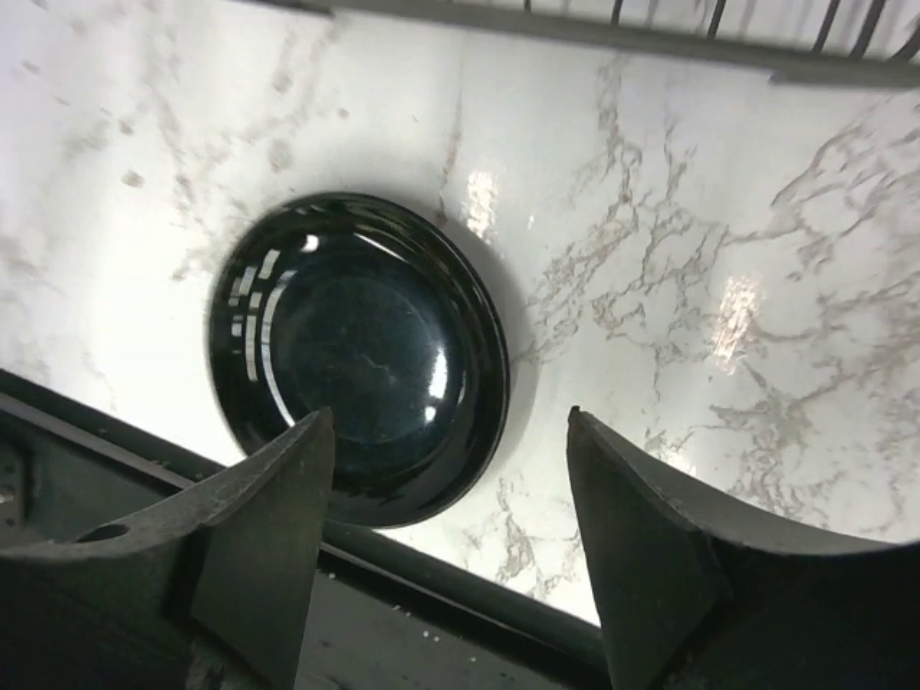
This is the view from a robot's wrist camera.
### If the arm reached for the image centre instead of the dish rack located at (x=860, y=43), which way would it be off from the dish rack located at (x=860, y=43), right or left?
left

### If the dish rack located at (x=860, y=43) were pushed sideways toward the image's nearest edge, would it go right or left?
right

